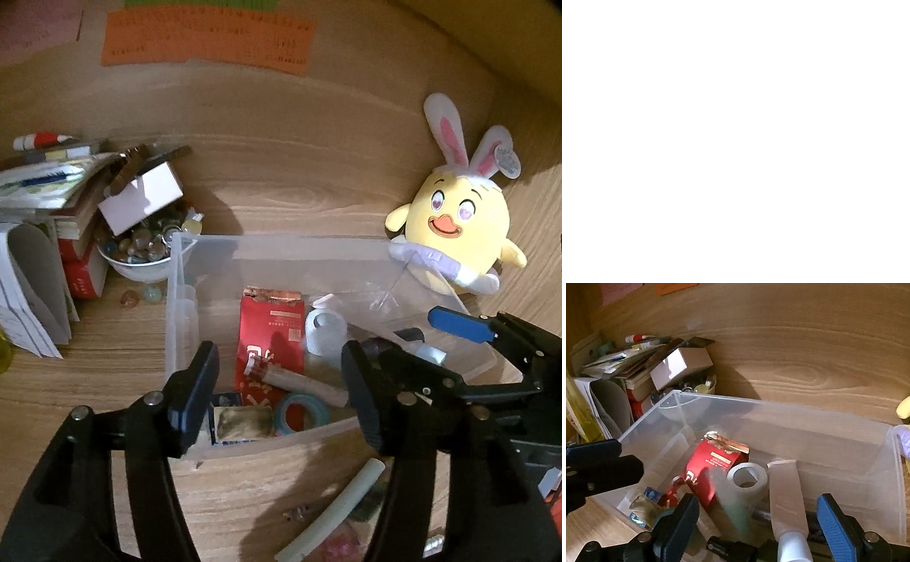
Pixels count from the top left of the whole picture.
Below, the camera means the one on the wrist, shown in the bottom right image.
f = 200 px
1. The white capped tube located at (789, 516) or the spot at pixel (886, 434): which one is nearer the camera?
The white capped tube located at (789, 516) is the nearer one.
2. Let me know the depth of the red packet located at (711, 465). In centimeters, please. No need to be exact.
I'd estimate 21 centimeters.
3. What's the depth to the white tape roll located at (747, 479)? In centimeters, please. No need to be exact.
Around 19 centimeters.
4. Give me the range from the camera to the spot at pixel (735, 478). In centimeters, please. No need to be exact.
Close to 19 centimeters.
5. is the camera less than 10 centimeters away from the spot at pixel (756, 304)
no
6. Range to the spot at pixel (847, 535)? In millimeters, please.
About 64 millimeters.
